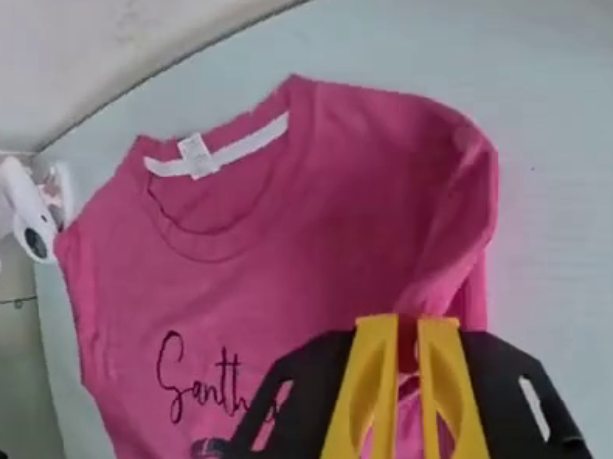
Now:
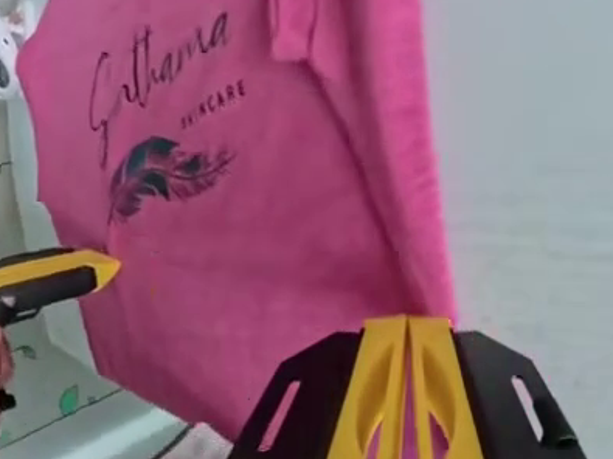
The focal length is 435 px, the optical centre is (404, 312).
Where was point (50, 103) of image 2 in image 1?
[100, 315]
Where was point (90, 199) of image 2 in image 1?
[160, 440]
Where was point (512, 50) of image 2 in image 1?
out of view
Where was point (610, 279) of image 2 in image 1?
out of view
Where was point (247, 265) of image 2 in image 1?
out of view
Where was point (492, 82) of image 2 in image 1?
out of view
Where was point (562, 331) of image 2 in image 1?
out of view
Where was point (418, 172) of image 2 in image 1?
out of view
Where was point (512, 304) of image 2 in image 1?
out of view
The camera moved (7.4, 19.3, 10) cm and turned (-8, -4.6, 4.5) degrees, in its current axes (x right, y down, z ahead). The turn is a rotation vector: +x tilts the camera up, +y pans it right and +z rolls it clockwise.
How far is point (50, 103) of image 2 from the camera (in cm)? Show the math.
In image 1: (100, 315)
Lens distortion: too large to triangulate
Depth ≈ 34.6 cm
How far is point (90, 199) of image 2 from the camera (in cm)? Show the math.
In image 1: (160, 440)
Lens distortion: too large to triangulate
Depth ≈ 33.9 cm
